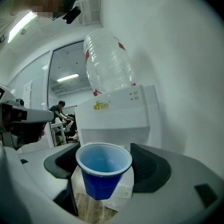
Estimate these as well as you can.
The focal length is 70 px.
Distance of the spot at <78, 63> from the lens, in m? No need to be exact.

2.8 m.

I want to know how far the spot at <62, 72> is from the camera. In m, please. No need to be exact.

3.0 m.

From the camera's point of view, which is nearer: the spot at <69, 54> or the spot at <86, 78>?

The spot at <69, 54>.

